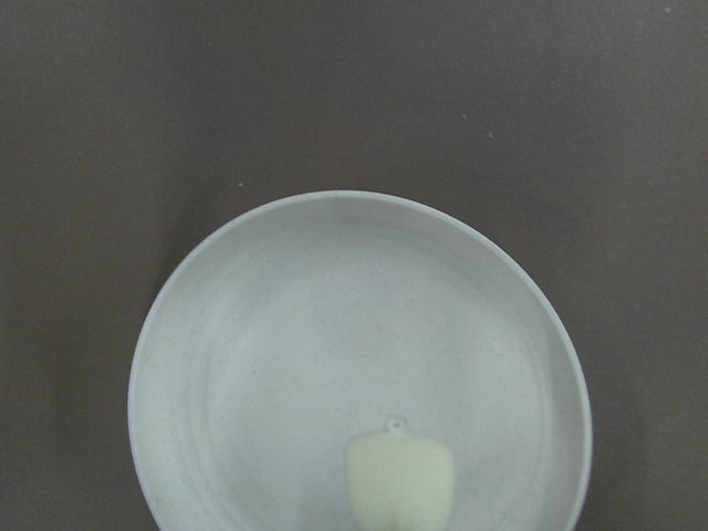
[INFO] the surface at (604, 472) observed depth: 0.223 m
[INFO] the surface at (519, 398) depth value: 0.221 m
[INFO] the surface at (110, 371) camera distance: 0.262 m
[INFO] camera-to-surface at (163, 426) distance: 0.238 m
[INFO] the surface at (621, 32) vs the surface at (65, 100) farther: the surface at (65, 100)
[INFO] camera depth of the surface at (393, 206): 0.211 m
[INFO] the surface at (110, 371) to the surface at (65, 100) dist: 0.140 m
